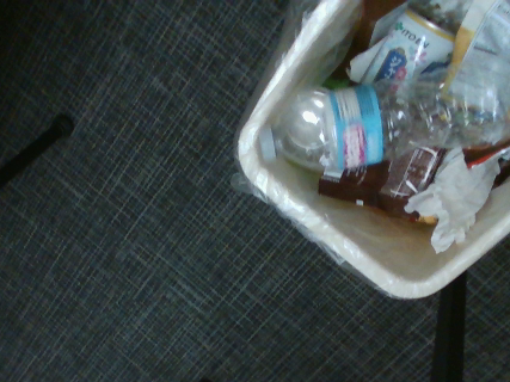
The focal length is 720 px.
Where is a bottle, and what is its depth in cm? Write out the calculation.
Pixel: (350, 128)
Edge pixels: (260, 138), (501, 111)
Apparent size = sqrt((501 - 260)^2 + (138 - 111)^2) = 243 px
Actual size ≈ 19.9 cm
Distance from the camera = focal length * actual size / apparent size = 720 * 19.9 / 243 = 59.0 cm
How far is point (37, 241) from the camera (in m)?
1.15
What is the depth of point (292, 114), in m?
0.61
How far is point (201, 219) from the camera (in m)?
1.04
